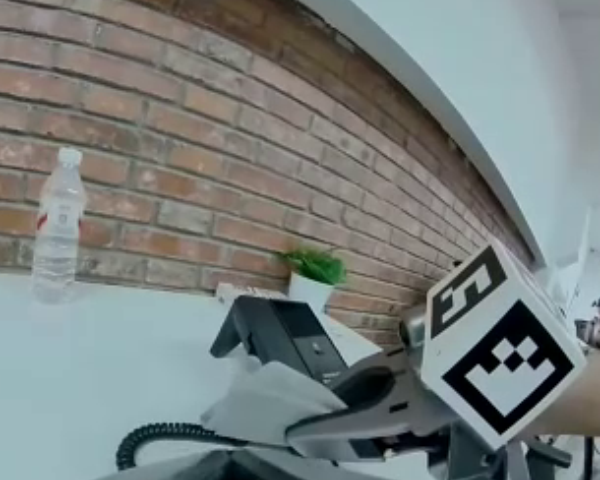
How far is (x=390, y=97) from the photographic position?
0.887 m

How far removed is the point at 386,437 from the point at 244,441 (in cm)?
12.4

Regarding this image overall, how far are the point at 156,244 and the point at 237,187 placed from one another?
21.0 centimetres

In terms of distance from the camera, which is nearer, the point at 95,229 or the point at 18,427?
the point at 18,427

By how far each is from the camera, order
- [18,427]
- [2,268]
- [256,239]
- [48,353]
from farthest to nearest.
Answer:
[256,239] → [2,268] → [48,353] → [18,427]

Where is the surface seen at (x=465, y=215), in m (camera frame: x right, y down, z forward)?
(0.744, -0.129, 1.346)

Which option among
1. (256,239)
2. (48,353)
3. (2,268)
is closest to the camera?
(48,353)

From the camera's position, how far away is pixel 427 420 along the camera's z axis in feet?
0.454

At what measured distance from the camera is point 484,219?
1.513 meters

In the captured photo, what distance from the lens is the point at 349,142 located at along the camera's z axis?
2.676ft

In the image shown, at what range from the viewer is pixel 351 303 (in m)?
0.959

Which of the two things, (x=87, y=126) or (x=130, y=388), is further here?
(x=87, y=126)

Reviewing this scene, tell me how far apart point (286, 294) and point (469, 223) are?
3.487 ft

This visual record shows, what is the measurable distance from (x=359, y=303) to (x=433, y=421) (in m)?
0.870

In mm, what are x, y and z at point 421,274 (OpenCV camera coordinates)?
(494, 125, 1209)

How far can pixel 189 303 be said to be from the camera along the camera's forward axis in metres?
0.549

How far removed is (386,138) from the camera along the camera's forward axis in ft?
2.976

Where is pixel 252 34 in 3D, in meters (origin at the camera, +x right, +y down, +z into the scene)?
(-0.079, -0.443, 0.597)

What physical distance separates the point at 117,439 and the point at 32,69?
1.896 ft

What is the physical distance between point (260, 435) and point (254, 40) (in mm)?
711

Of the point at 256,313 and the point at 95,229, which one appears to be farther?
the point at 95,229

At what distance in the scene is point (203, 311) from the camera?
0.527 meters

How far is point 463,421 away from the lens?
0.130 metres
